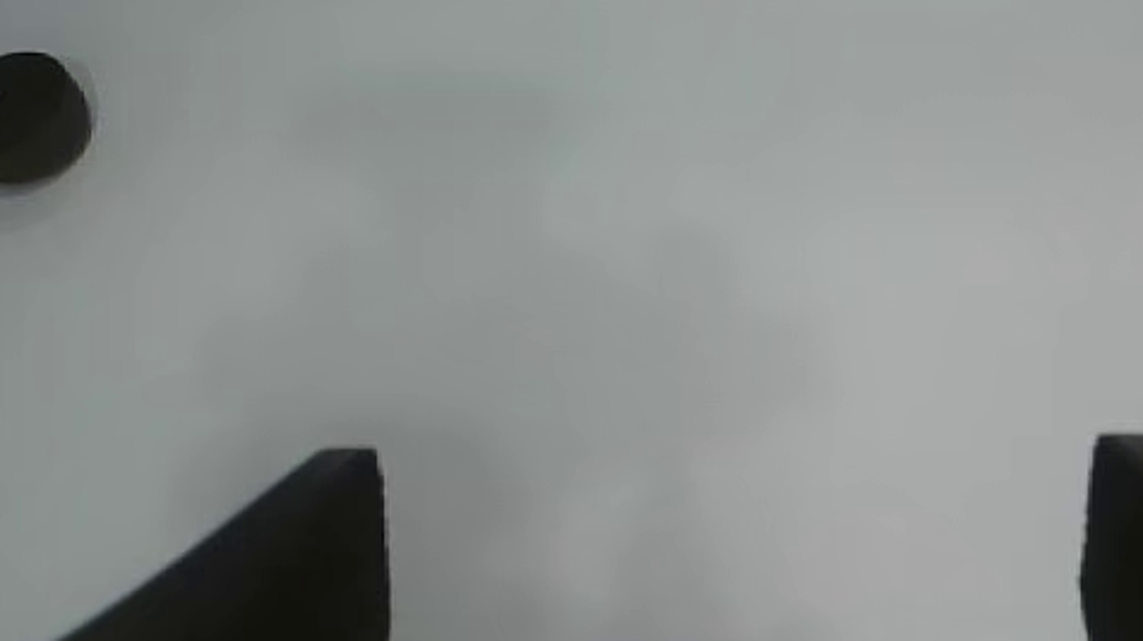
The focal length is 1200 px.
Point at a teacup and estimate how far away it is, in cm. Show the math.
Pixel: (13, 121)
Edges: (14, 54), (14, 186)
Size in pixels = 186 − 54 = 132 px
Actual size ≈ 4.3 cm
Depth = focal length × actual size ÷ size in pixels = 1200 × 4.3 ÷ 132 = 39.1 cm
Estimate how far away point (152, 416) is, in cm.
36.7
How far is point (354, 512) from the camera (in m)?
0.113
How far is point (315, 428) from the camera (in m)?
0.362
